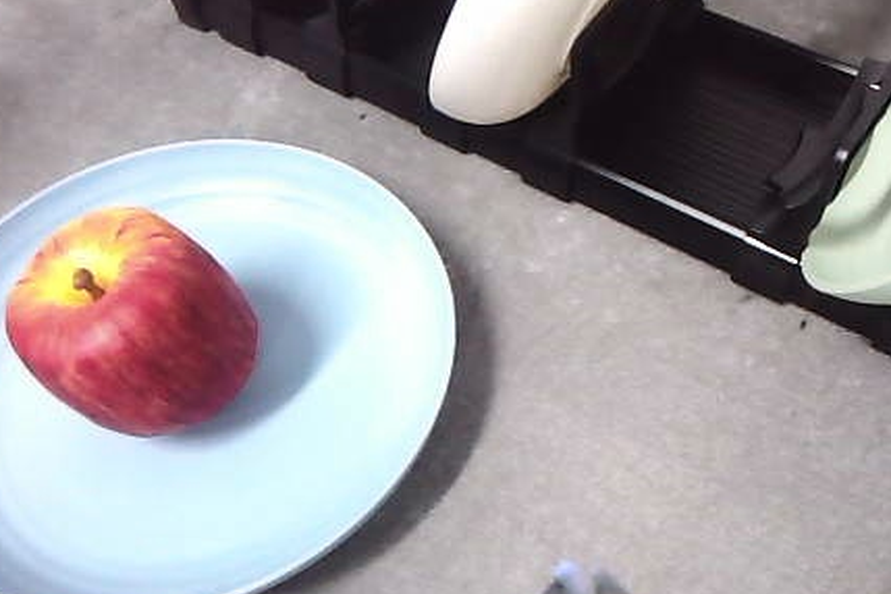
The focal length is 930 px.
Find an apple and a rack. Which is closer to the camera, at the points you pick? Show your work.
Apple: at (133, 320), depth: about 28.8 cm
Rack: at (711, 131), depth: about 40.8 cm
Comparison: 28.8 < 40.8
Answer: apple
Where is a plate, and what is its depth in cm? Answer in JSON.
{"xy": [320, 401], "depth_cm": 34.4}
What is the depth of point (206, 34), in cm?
44.8
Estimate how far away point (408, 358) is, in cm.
34.8
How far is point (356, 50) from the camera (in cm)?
41.0
